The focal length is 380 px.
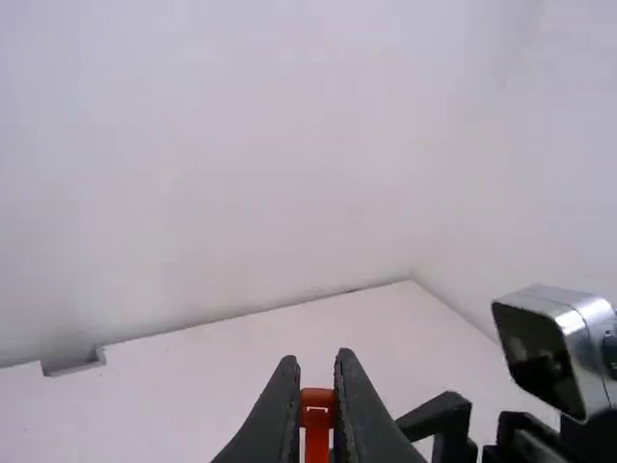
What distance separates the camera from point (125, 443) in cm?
39.6

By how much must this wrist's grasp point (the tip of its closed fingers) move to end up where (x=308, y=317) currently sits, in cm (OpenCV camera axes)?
(-1.7, 12.1, 61.6)

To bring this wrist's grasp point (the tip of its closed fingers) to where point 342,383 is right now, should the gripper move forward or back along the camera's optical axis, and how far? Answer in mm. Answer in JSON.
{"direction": "back", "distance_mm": 20}

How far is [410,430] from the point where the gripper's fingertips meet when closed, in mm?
112

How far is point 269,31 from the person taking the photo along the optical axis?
1.466 feet

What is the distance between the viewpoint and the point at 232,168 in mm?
509

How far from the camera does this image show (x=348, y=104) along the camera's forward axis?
0.587 metres

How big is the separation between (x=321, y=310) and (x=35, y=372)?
0.464 meters

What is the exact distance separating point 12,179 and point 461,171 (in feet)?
2.854

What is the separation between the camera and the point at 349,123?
60.9 centimetres

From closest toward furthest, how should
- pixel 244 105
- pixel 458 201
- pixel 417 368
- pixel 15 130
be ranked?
pixel 15 130 → pixel 244 105 → pixel 417 368 → pixel 458 201

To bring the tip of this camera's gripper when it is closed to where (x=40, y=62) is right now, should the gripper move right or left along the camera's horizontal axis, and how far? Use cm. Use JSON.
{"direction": "left", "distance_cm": 24.4}

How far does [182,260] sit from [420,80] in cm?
50.6

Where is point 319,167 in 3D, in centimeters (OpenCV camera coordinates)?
(0.4, -11.1, 61.4)

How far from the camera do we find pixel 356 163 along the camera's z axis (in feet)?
2.194

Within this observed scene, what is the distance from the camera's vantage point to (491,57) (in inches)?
30.42

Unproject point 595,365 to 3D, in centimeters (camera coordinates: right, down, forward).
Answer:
(9.7, 4.5, 13.0)

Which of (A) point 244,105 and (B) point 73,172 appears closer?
(B) point 73,172

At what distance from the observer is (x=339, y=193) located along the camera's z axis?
2.232 ft

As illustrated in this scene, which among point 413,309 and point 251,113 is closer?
point 251,113

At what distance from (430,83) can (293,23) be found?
33.1 cm

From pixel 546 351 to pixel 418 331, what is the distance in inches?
27.41

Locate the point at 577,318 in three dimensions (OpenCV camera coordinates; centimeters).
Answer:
(9.3, 3.0, 13.3)

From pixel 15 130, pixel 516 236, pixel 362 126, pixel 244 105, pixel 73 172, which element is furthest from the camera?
pixel 516 236

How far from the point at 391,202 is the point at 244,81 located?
0.438 metres

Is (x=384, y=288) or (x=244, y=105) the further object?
(x=384, y=288)

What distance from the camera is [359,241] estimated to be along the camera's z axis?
0.793 metres
